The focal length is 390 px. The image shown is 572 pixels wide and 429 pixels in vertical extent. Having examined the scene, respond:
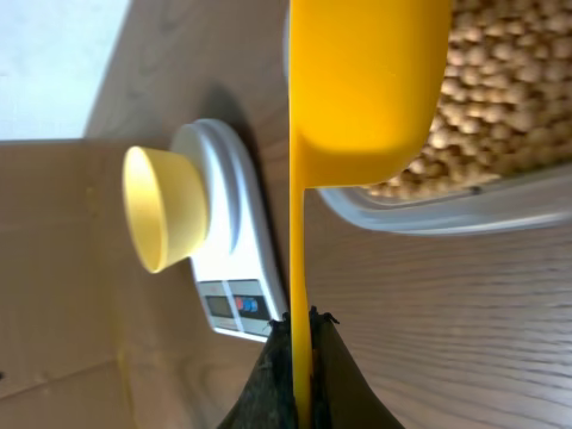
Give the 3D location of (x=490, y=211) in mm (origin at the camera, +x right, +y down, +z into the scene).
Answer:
(60, -1, 112)

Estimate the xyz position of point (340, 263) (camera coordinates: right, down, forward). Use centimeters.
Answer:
(3.9, 3.5, 27.8)

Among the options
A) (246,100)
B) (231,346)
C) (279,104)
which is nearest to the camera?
(279,104)

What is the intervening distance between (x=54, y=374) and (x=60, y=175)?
50.3 centimetres

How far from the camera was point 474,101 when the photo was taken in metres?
0.133

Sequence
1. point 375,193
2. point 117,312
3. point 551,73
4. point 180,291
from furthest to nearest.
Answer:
1. point 117,312
2. point 180,291
3. point 375,193
4. point 551,73

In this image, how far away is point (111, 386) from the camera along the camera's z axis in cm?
101.9

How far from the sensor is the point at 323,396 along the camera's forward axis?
0.061 metres

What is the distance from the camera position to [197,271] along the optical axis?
443mm

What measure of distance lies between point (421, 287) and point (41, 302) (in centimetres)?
102.1

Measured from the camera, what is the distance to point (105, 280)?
3.442 ft

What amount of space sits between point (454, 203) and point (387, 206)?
30mm

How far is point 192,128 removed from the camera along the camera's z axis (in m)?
0.357

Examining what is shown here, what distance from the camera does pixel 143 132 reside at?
0.605 m

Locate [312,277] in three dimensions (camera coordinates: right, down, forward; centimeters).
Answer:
(2.1, 4.9, 30.5)

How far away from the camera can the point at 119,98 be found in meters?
0.686

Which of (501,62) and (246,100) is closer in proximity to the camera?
(501,62)

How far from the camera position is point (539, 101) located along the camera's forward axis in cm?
12.2

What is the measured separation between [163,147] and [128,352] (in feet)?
2.089

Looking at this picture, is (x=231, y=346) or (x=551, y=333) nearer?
(x=551, y=333)

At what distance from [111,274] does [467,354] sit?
949mm

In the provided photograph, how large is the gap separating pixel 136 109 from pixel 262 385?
63.1 cm

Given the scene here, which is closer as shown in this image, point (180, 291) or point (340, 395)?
point (340, 395)
